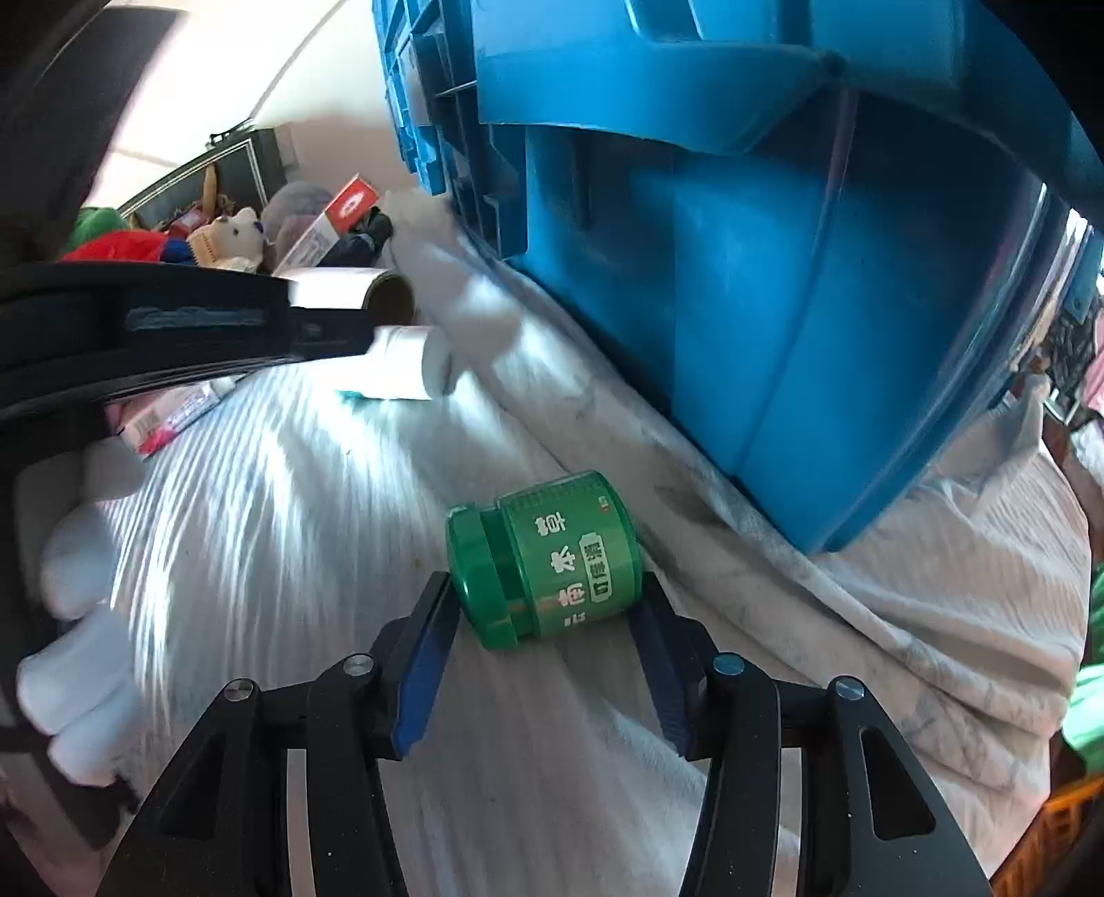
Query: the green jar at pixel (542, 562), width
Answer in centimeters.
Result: Roughly 4.4 cm
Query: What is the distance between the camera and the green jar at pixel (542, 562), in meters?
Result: Roughly 0.097 m
